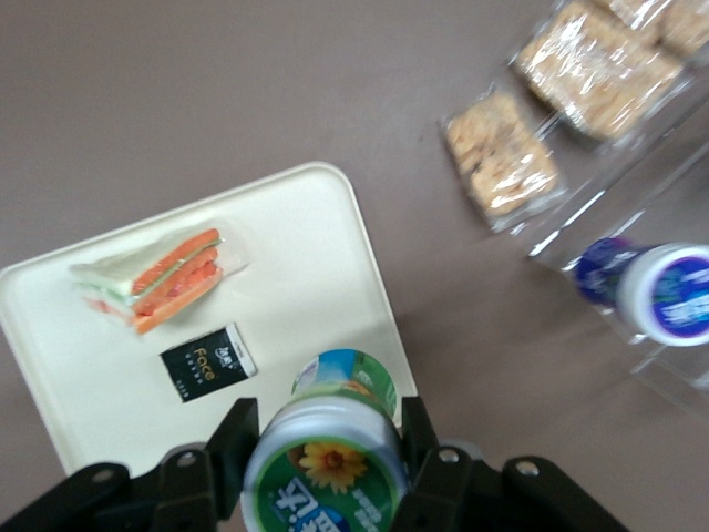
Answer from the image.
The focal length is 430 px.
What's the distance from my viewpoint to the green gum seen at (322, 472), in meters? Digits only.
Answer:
0.134
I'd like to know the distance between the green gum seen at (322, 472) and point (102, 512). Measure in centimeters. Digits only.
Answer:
6.2
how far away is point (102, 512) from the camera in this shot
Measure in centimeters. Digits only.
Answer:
9.3
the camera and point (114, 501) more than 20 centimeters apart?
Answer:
nope
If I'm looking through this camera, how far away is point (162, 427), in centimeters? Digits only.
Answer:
44.5
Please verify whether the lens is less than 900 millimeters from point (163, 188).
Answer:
yep
